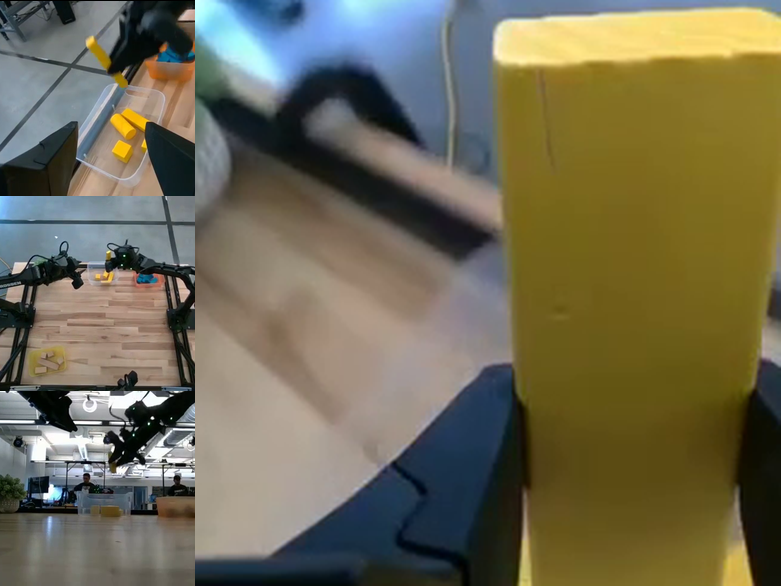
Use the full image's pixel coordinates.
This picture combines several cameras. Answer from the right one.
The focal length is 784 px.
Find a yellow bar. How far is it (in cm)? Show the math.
Pixel: (645, 287)
Edge pixels: (512, 322), (764, 310)
Size in pixels = √((764 − 512)² + (322 − 310)²) = 252 px
True size ≈ 2.9 cm
Distance = focal length × true size ÷ size in pixels = 784 × 2.9 ÷ 252 = 9.0 cm
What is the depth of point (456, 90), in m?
1.875
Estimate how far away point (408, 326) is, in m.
0.382
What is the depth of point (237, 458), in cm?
36.4
